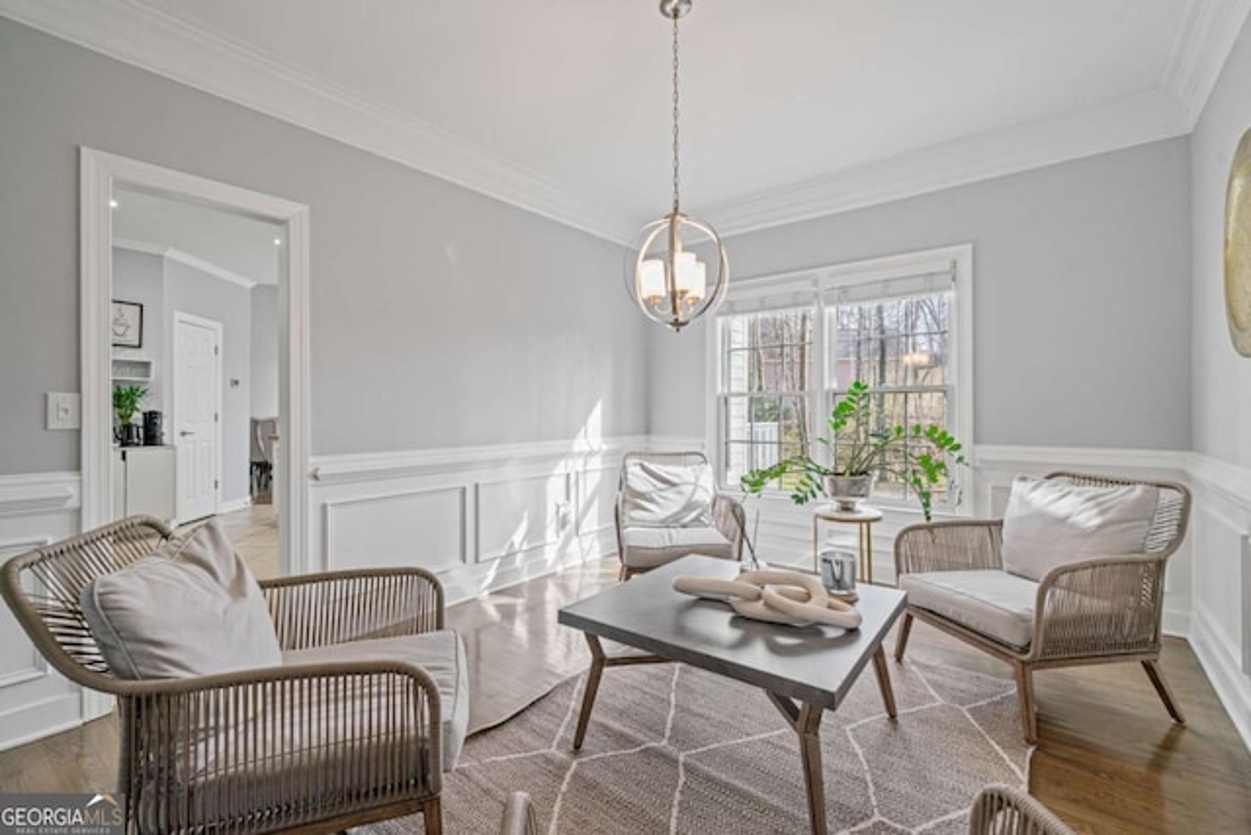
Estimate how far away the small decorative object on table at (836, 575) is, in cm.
217.2
